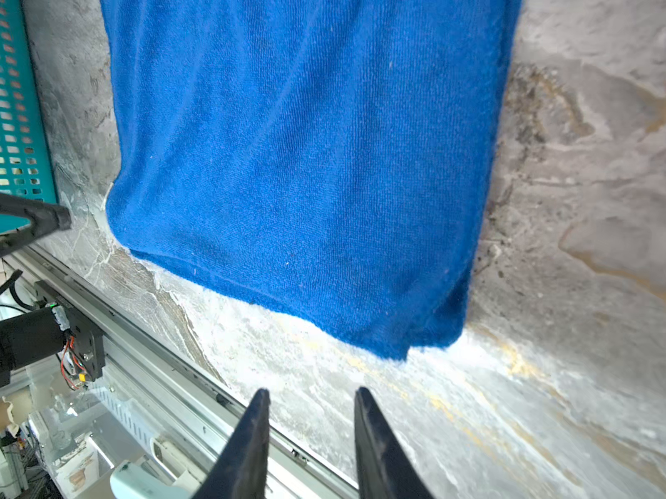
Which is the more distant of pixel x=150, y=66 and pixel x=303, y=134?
Pixel x=150, y=66.
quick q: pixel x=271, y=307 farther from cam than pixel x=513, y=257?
Yes.
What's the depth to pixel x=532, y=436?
0.126 m.
